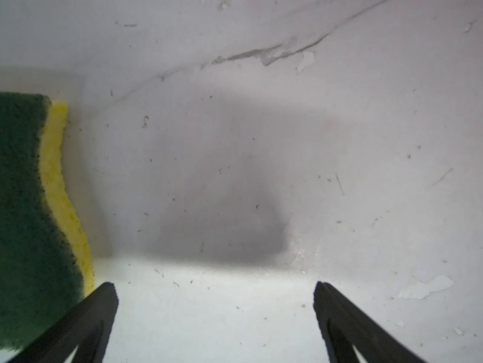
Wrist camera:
If I slice the image with a vertical cut through the gripper, which piece, right or left, would not contain the green-and-yellow sponge at pixel x=14, y=271? Answer: right
Which side of the green-and-yellow sponge at pixel x=14, y=271 would you tap to send it toward the middle of the picture, right or left? Answer: left
